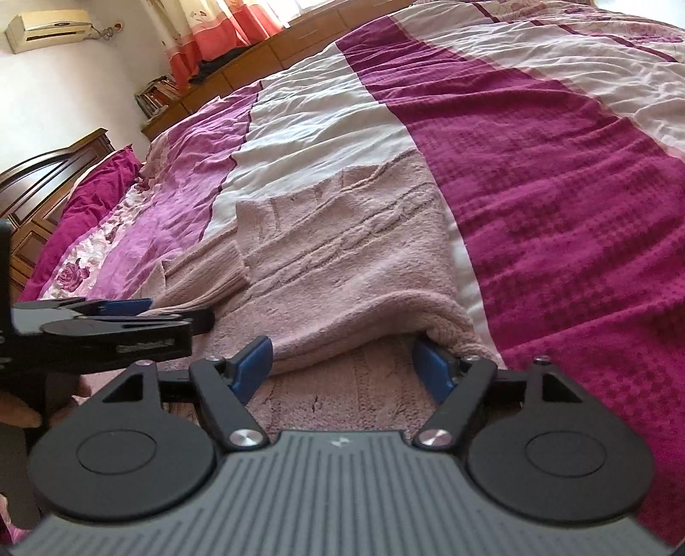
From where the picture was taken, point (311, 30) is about 1.74 m away.
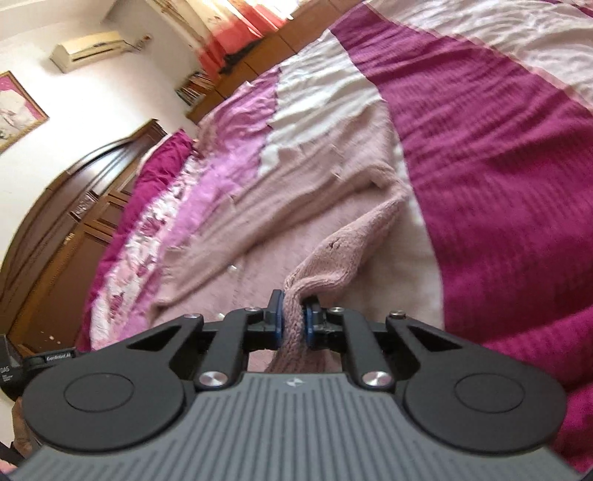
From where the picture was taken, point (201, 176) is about 1.02 m away.
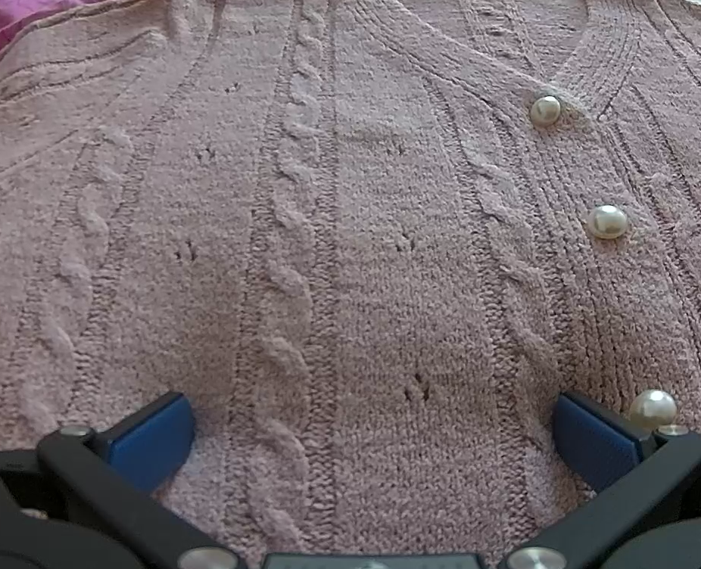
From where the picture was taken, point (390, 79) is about 0.24 m away.
